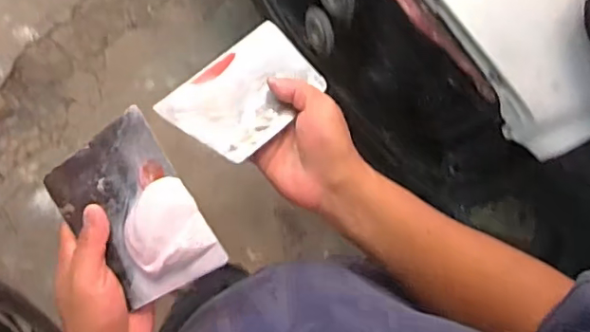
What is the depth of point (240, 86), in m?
0.515
